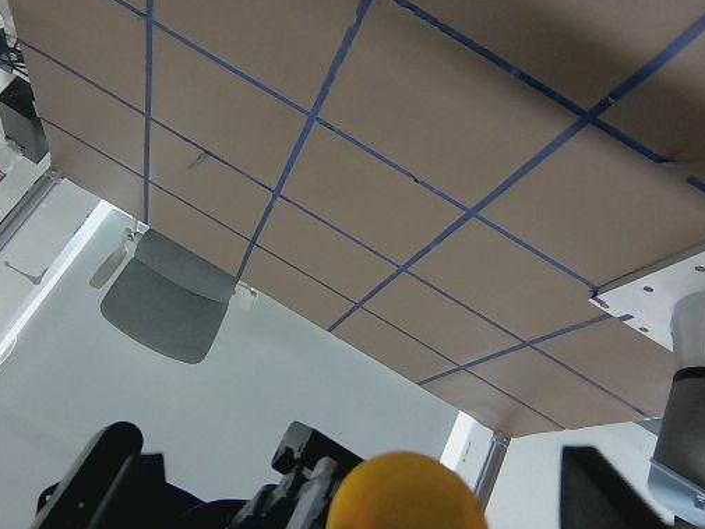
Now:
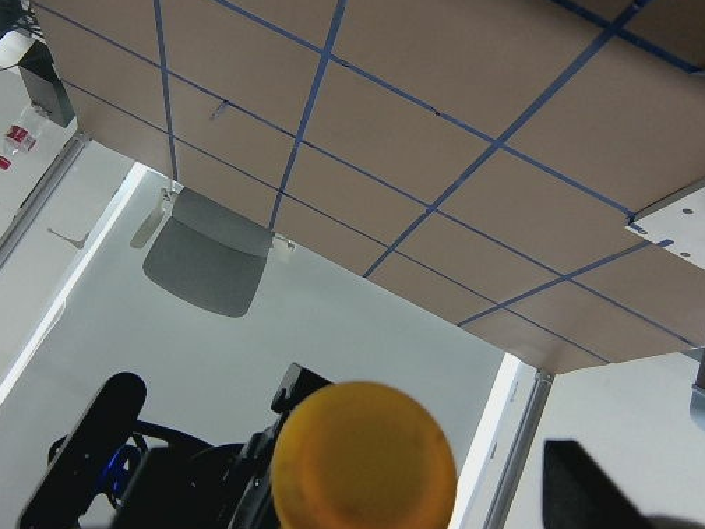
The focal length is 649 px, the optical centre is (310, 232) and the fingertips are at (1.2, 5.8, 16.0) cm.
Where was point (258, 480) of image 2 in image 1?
out of view
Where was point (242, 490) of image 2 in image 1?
out of view
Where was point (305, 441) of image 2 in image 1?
[359, 507]
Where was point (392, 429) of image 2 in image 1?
[436, 497]
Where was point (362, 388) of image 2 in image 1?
[406, 458]
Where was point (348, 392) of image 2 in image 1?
[394, 461]
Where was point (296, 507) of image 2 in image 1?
out of view
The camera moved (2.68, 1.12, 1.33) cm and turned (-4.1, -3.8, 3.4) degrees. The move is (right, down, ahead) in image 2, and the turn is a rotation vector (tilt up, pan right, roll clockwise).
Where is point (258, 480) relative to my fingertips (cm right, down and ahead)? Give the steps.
In image 1: out of view, so can't triangulate
Depth by eye ≈ 27.7 cm
Right of the camera = (x - centre x) · depth / focal length = (258 - 310) · 27.7 / 649 = -2.2 cm
Down from the camera = (y - centre y) · depth / focal length = (480 - 232) · 27.7 / 649 = 10.6 cm
Offset = (right, down, depth) - fingertips = (-2.2, 10.6, 27.7) - (1.2, 5.8, 16.0) = (-3.4, 4.8, 11.7) cm
Between the fingers? no
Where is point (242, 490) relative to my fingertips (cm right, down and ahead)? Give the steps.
In image 1: out of view, so can't triangulate
Depth by eye ≈ 27.7 cm
Right of the camera = (x - centre x) · depth / focal length = (242 - 310) · 27.7 / 649 = -2.9 cm
Down from the camera = (y - centre y) · depth / focal length = (490 - 232) · 27.7 / 649 = 11.0 cm
Offset = (right, down, depth) - fingertips = (-2.9, 11.0, 27.7) - (1.2, 5.8, 16.0) = (-4.1, 5.2, 11.7) cm
Between the fingers? no
